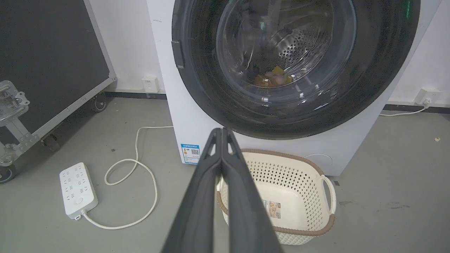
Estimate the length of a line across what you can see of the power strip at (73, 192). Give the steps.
Actual span ≈ 10.6 cm
Edges: (63, 197), (92, 186)
Span in pixels = √((92 − 63)² + (197 − 186)²) = 31 px
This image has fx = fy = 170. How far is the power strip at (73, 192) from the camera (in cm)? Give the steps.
Depth = focal length × actual span / span in pixels = 170 × 10.6 / 31 = 58.1 cm
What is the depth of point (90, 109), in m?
1.083
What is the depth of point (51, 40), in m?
0.703
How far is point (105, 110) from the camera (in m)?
1.110
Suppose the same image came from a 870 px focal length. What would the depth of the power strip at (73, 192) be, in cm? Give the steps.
Depth = focal length × actual span / span in pixels = 870 × 10.6 / 31 = 297.5 cm
